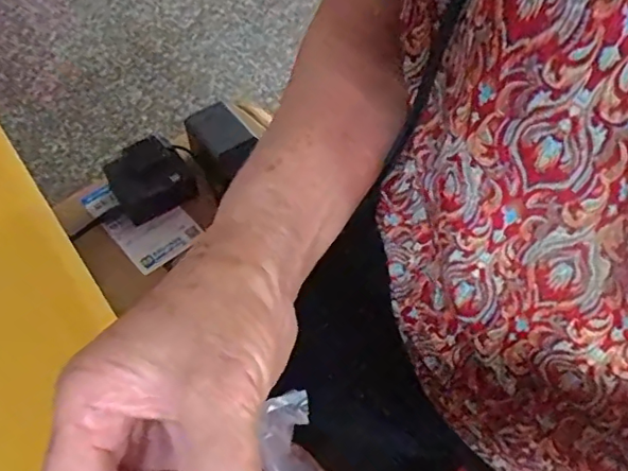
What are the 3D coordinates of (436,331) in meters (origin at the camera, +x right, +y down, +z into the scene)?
(0.065, 0.051, 0.319)

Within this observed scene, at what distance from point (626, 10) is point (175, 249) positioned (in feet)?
1.623

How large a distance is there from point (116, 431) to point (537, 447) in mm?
204

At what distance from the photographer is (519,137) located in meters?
0.223

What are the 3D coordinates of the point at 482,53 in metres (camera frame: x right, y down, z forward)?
(0.061, -0.066, 0.218)

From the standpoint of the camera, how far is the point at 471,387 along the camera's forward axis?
0.306m

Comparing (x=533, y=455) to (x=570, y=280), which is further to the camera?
(x=533, y=455)

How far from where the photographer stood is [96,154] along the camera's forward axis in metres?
1.048

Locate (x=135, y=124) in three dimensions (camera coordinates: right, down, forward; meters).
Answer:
(-0.327, -0.203, 1.079)

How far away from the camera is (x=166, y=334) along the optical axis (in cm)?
18.7

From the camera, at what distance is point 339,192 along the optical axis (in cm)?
26.2

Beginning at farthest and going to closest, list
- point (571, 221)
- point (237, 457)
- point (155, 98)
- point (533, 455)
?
point (155, 98), point (533, 455), point (571, 221), point (237, 457)

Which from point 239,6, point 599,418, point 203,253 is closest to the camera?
point 203,253

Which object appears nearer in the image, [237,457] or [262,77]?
[237,457]

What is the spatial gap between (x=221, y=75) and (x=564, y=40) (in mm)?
1033

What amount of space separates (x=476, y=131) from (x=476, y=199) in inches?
1.30

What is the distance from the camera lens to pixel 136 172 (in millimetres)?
622

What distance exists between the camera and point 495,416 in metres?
0.301

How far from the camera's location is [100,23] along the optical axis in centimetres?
125.5

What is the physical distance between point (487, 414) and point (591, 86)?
0.176m

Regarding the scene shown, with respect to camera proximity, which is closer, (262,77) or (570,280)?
(570,280)

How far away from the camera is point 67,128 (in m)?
1.085

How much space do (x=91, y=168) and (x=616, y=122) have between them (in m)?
0.955
